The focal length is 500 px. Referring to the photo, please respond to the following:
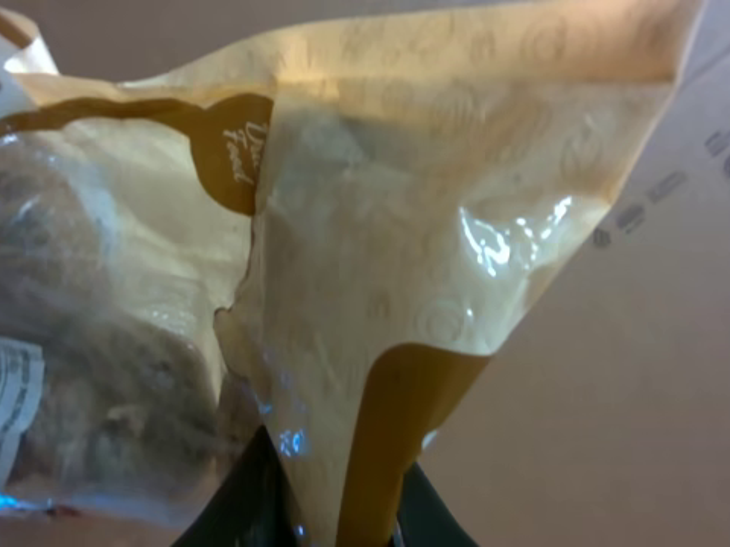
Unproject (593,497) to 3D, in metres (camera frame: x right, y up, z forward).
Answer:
(0.166, -0.164, 0.368)

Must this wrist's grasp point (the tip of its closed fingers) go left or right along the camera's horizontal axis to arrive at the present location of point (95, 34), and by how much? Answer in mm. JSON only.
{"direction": "left", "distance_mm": 162}

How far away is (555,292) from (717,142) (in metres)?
0.14

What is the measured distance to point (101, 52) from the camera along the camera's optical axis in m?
0.30

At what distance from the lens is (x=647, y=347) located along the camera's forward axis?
355mm

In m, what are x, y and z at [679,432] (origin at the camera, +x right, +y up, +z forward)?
(0.225, -0.114, 0.366)

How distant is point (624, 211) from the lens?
1.115 ft

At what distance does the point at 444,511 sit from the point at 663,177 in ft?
1.14

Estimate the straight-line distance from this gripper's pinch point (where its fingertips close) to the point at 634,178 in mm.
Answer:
321

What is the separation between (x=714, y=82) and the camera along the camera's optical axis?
0.33m

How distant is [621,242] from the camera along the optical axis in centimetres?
34.3

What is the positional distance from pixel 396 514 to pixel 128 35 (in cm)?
33.0

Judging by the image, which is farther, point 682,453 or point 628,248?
point 682,453

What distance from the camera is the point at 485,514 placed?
36.4 cm

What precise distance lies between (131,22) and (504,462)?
1.266ft

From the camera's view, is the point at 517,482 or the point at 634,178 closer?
the point at 634,178

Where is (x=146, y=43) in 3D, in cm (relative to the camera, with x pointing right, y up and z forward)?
(-13.6, 14.4, 29.7)

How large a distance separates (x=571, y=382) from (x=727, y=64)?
0.23 metres

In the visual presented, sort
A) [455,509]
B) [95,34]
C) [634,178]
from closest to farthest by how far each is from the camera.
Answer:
1. [95,34]
2. [634,178]
3. [455,509]

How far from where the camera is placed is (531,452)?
360 mm

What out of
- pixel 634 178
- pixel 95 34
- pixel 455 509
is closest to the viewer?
pixel 95 34

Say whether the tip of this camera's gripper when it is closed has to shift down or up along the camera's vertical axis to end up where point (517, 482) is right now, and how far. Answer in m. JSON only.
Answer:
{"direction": "down", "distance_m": 0.117}

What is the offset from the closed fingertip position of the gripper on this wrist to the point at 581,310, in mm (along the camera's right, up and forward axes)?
(154, 9, 253)

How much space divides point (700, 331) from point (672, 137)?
0.14 metres

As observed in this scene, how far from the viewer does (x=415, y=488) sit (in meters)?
0.07

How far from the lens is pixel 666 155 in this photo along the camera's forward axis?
337mm

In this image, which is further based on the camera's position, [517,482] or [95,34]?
[517,482]
